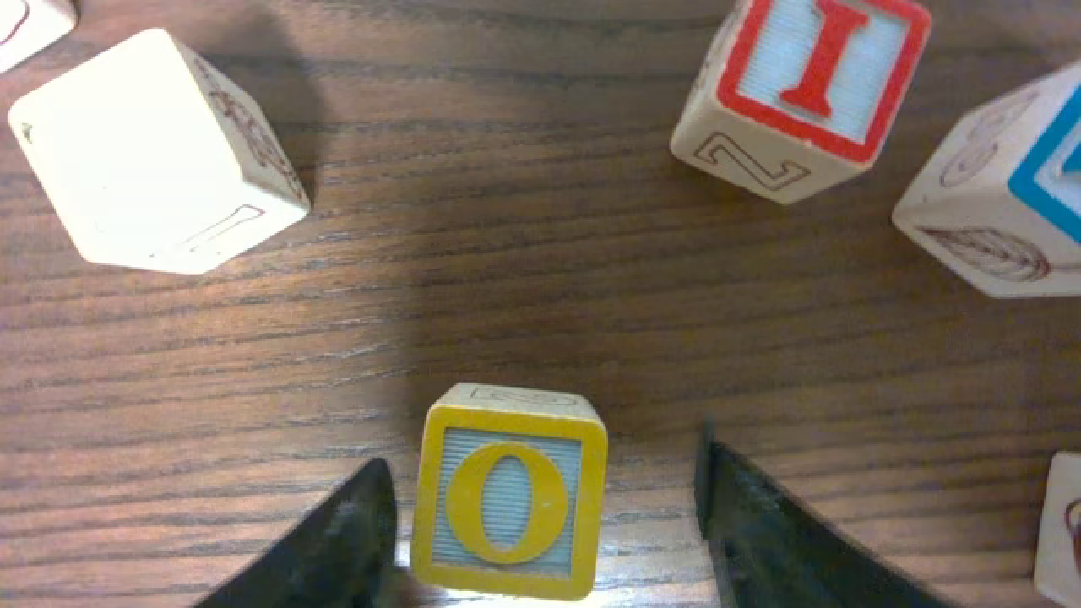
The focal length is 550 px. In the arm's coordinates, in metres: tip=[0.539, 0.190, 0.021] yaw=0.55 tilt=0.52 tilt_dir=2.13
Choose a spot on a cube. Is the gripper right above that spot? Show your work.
Cube: at (988, 208)
Going straight down, the gripper lands at: (533, 502)
Error right in the image ≈ 0.080 m
Error up in the image ≈ 0.051 m
Image right, in the arm's axes = (cos(yaw), sin(yaw)) = (cos(0.55), sin(0.55)) = (0.853, 0.523)
Image up, in the arm's axes = (-sin(yaw), cos(yaw)) = (-0.523, 0.853)
Move = error right × image right + error up × image up = 0.080 × (0.853, 0.523) + 0.051 × (-0.523, 0.853) = (0.042, 0.085) m
Goal = tip + move = (0.539, 0.190) + (0.042, 0.085) = (0.581, 0.275) m
Distance to move = √(0.042² + 0.085²) = 0.095 m
Lined up (within 0.02 m)? 0.095 ≥ 0.02, so no
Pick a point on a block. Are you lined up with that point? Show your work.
Block: at (147, 142)
Going straight down, the gripper lands at: (533, 502)
Error right in the image ≈ -0.063 m
Error up in the image ≈ 0.060 m
Image right, in the arm's axes = (cos(yaw), sin(yaw)) = (cos(0.55), sin(0.55)) = (0.853, 0.523)
Image up, in the arm's axes = (-sin(yaw), cos(yaw)) = (-0.523, 0.853)
Move = error right × image right + error up × image up = -0.063 × (0.853, 0.523) + 0.060 × (-0.523, 0.853) = (-0.085, 0.018) m
Goal = tip + move = (0.539, 0.190) + (-0.085, 0.018) = (0.454, 0.208) m
Distance to move = √((-0.085)² + 0.018²) = 0.087 m
Lined up (within 0.02 m)? 0.087 ≥ 0.02, so no
